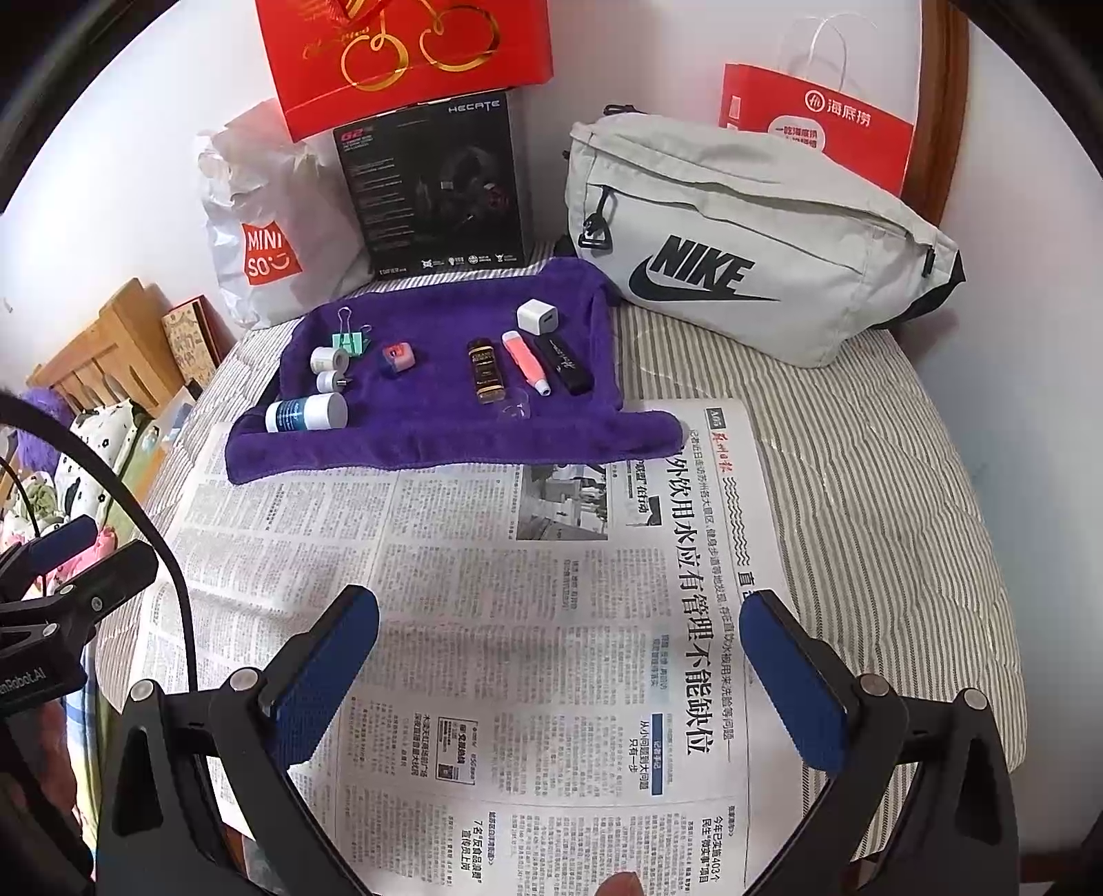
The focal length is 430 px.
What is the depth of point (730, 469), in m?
0.292
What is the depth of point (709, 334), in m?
0.397
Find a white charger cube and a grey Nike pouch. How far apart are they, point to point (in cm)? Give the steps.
White charger cube: pixel (538, 316), depth ≈ 37.5 cm
Grey Nike pouch: pixel (745, 241), depth ≈ 30.8 cm
Gap in the image plane ≈ 19.1 cm
Depth gap = 37.5 - 30.8 = 6.7 cm
Straight-line distance = sqrt(gap in the image plane^2 + depth gap^2) = sqrt(19.1^2 + 6.7^2) = 20.2 cm
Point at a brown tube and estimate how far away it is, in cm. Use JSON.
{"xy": [486, 370], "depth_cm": 35.6}
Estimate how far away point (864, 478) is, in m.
0.285
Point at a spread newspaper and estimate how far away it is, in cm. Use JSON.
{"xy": [482, 620], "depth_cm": 24.3}
